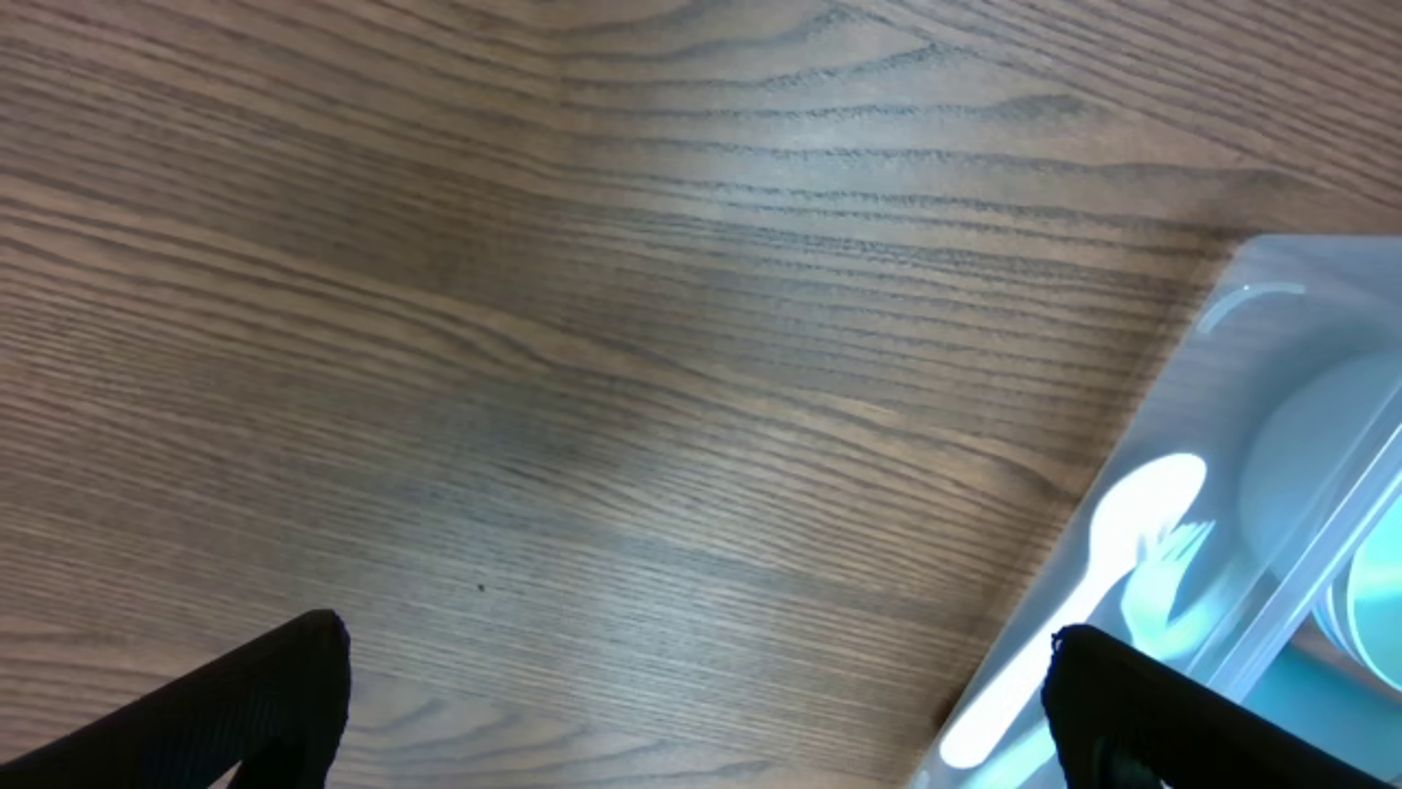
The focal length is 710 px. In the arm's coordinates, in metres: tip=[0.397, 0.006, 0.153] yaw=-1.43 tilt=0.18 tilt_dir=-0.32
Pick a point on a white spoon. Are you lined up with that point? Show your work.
White spoon: pixel (1146, 502)
Where the gripper would land: (663, 360)
Gap right in the picture ≈ 0.182 m
Gap up in the picture ≈ -0.054 m
Picture right, in the arm's axes = (cos(yaw), sin(yaw)) = (cos(-1.43), sin(-1.43)) = (0.140, -0.990)
Picture up, in the arm's axes = (-sin(yaw), cos(yaw)) = (0.990, 0.140)
Move = gap right * picture right + gap up * picture up = 0.182 * (0.140, -0.990) + (-0.054) * (0.990, 0.140) = (-0.028, -0.188) m
New position = tip + move = (0.397, 0.006) + (-0.028, -0.188) = (0.369, -0.182) m
Length of the move = sqrt((-0.028)^2 + (-0.188)^2) = 0.190 m
Lined up (within 0.02 m)? 0.190 >= 0.02, so no
